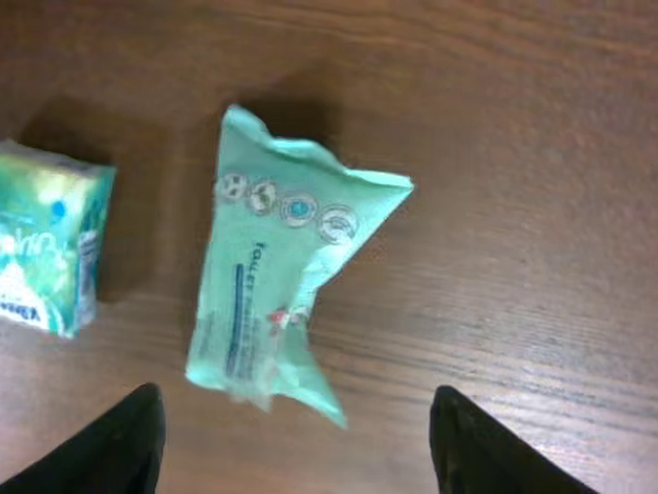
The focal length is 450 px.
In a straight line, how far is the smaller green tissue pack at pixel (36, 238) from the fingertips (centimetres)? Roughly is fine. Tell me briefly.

14 cm in a straight line.

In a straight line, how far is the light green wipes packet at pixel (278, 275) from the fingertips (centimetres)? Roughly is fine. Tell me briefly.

8 cm in a straight line.

